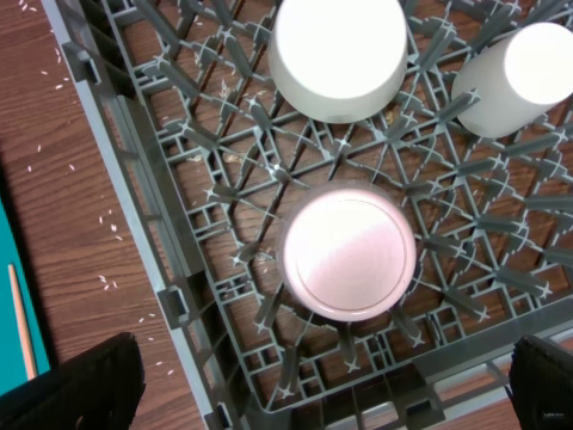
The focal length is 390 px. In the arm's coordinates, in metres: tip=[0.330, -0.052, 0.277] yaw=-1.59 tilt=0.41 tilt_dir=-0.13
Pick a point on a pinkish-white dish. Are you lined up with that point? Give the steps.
Pinkish-white dish: at (351, 253)
Going straight down, the gripper lands at: (313, 255)
Gap right in the image ≈ 0.028 m
Gap up in the image ≈ 0.002 m
Image right, in the arm's axes = (cos(yaw), sin(yaw)) = (cos(-1.59), sin(-1.59)) = (-0.019, -1.000)
Image up, in the arm's axes = (-sin(yaw), cos(yaw)) = (1.000, -0.019)
Move = gap right × image right + gap up × image up = 0.028 × (-0.019, -1.000) + 0.002 × (1.000, -0.019) = (0.001, -0.028) m
New position = tip + move = (0.330, -0.052) + (0.001, -0.028) = (0.331, -0.080) m
Length of the move = √(0.001² + (-0.028)²) = 0.028 m
Lined up (within 0.02 m)? 0.028 ≥ 0.02, so no
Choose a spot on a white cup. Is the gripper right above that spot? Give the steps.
White cup: at (519, 77)
Going straight down, the gripper lands at: (313, 255)
Gap right in the image ≈ 0.139 m
Gap up in the image ≈ 0.126 m
Image right, in the arm's axes = (cos(yaw), sin(yaw)) = (cos(-1.59), sin(-1.59)) = (-0.019, -1.000)
Image up, in the arm's axes = (-sin(yaw), cos(yaw)) = (1.000, -0.019)
Move = gap right × image right + gap up × image up = 0.139 × (-0.019, -1.000) + 0.126 × (1.000, -0.019) = (0.123, -0.141) m
New position = tip + move = (0.330, -0.052) + (0.123, -0.141) = (0.453, -0.193) m
Length of the move = √(0.123² + (-0.141)²) = 0.187 m
Lined up (within 0.02 m)? 0.187 ≥ 0.02, so no
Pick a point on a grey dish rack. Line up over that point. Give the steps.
Grey dish rack: at (174, 275)
Going straight down, the gripper lands at: (313, 255)
Gap right in the image ≈ -0.107 m
Gap up in the image ≈ -0.019 m
Image right, in the arm's axes = (cos(yaw), sin(yaw)) = (cos(-1.59), sin(-1.59)) = (-0.019, -1.000)
Image up, in the arm's axes = (-sin(yaw), cos(yaw)) = (1.000, -0.019)
Move = gap right × image right + gap up × image up = -0.107 × (-0.019, -1.000) + (-0.019) × (1.000, -0.019) = (-0.017, 0.107) m
New position = tip + move = (0.330, -0.052) + (-0.017, 0.107) = (0.313, 0.055) m
Length of the move = √((-0.017)² + 0.107²) = 0.108 m
Lined up before moving (within 0.02 m)? 0.108 ≥ 0.02, so no
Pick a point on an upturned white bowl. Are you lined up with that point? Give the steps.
Upturned white bowl: at (340, 54)
Going straight down, the gripper lands at: (313, 255)
Gap right in the image ≈ 0.018 m
Gap up in the image ≈ 0.146 m
Image right, in the arm's axes = (cos(yaw), sin(yaw)) = (cos(-1.59), sin(-1.59)) = (-0.019, -1.000)
Image up, in the arm's axes = (-sin(yaw), cos(yaw)) = (1.000, -0.019)
Move = gap right × image right + gap up × image up = 0.018 × (-0.019, -1.000) + 0.146 × (1.000, -0.019) = (0.146, -0.021) m
New position = tip + move = (0.330, -0.052) + (0.146, -0.021) = (0.476, -0.073) m
Length of the move = √(0.146² + (-0.021)²) = 0.148 m
Lined up (within 0.02 m)? 0.148 ≥ 0.02, so no
